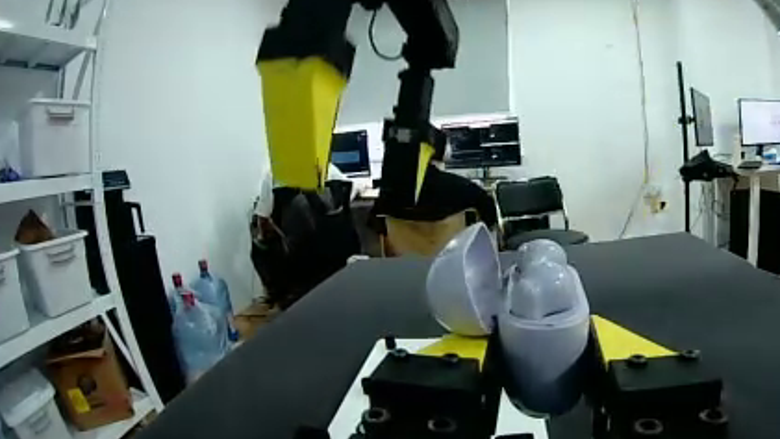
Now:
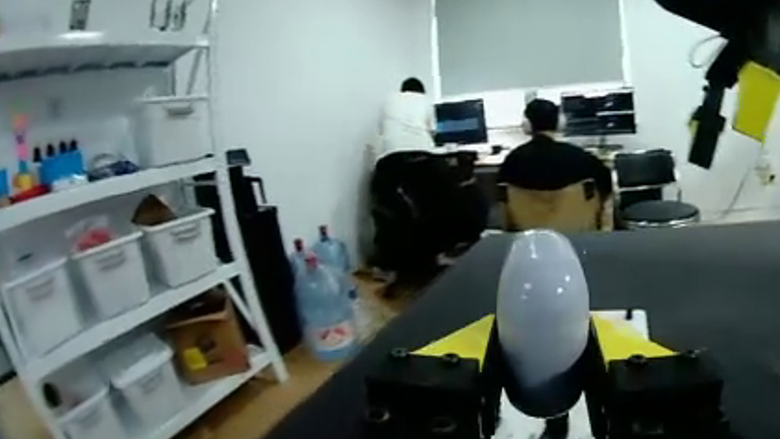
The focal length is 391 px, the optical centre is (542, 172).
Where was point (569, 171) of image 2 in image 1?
[453, 200]
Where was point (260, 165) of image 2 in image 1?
[138, 190]
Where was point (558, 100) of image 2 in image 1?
[444, 131]
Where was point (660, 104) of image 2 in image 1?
[543, 137]
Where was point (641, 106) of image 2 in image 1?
[526, 138]
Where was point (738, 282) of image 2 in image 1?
[642, 295]
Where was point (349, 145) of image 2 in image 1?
[230, 175]
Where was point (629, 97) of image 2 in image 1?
[513, 127]
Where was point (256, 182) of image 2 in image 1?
[135, 208]
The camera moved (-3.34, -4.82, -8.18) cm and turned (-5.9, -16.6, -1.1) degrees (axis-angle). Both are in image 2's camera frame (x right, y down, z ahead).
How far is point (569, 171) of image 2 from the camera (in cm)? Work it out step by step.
Match in image 1: (453, 200)
Lens distortion: small
With the camera's turn undone = (453, 200) rotated by (5.9, 16.6, 1.1) degrees = (568, 159)
Disparity in y = 159 - 171 = -12 px
Pixels from centre = 159 - 172 = -13 px
Depth = (focal length × move down - pixels from centre × move ahead) / disparity = (391 × (-4.82) - (-13) × (-8.18)) / (-12) = (-1884.62 - 106.34) / (-12) = -1990.96 / (-12) = 165.9 cm
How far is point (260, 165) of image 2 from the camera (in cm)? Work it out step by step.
Match in image 1: (138, 190)
Lens distortion: too large to triangulate
Estimated depth ≈ 173.7 cm
